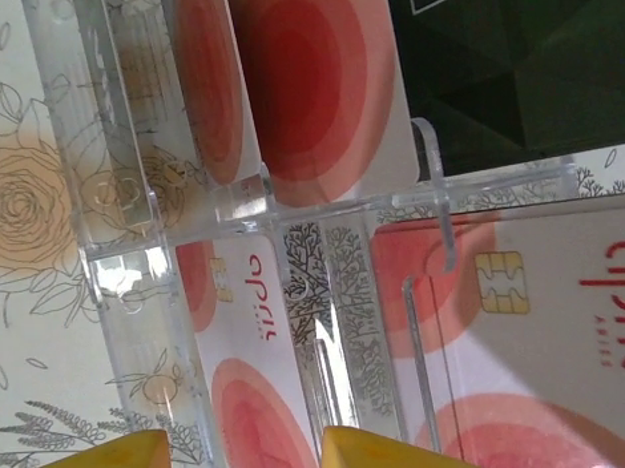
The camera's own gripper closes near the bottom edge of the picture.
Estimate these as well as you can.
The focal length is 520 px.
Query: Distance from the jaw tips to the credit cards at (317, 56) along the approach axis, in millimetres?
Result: 36 millimetres
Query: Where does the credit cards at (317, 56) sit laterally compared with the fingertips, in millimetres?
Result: Right: 14 millimetres
